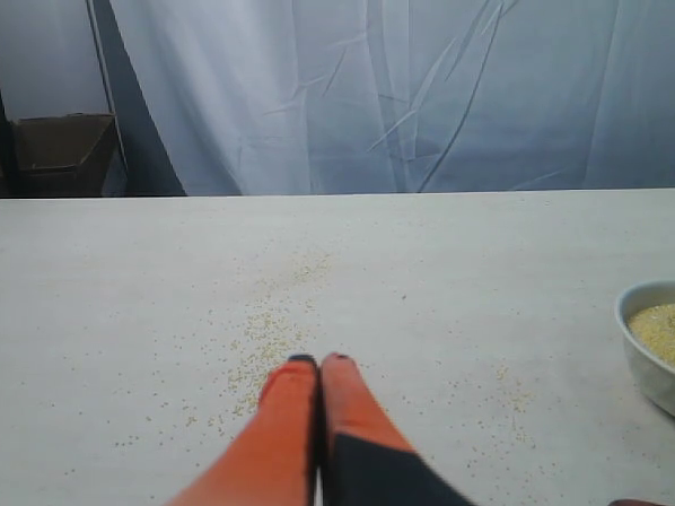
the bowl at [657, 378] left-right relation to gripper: Right.
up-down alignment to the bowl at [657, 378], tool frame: Down by 13.2 centimeters.
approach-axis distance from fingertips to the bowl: 20.3 centimeters.
